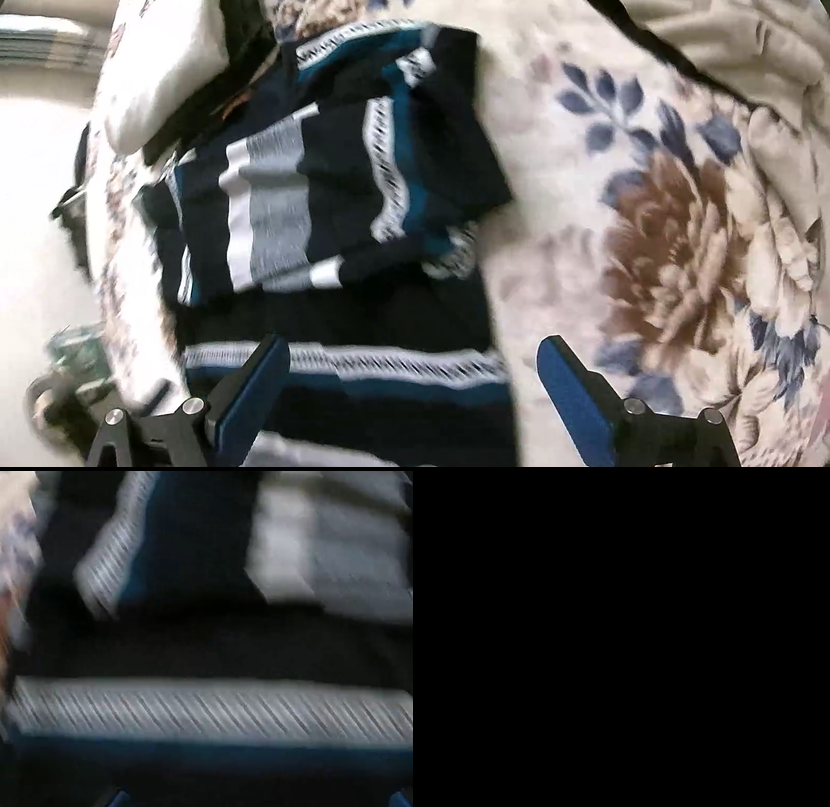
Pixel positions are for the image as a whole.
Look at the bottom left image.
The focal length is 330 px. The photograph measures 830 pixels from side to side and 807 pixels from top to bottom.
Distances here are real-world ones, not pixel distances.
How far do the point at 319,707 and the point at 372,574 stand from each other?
0.095 metres

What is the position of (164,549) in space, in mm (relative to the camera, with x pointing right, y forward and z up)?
(-31, 220, 63)

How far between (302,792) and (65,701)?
0.507 feet

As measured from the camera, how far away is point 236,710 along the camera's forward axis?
0.172 m

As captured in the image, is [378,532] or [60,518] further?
[60,518]

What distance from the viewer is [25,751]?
18.9 cm

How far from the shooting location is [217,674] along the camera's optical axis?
0.597 feet

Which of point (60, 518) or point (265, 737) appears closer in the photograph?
point (265, 737)

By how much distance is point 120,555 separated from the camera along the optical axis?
0.731 feet

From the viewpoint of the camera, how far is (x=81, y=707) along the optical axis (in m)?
0.190

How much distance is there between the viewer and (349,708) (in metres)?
0.162

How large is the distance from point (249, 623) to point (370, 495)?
14.2cm

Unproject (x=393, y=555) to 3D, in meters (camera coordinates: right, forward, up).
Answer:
(0.124, 0.191, 0.062)

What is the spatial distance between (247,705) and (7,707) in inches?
6.85

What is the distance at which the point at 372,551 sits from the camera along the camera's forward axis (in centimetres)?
19.4

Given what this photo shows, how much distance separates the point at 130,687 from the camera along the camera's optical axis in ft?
0.620

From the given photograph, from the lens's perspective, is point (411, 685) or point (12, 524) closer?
point (411, 685)
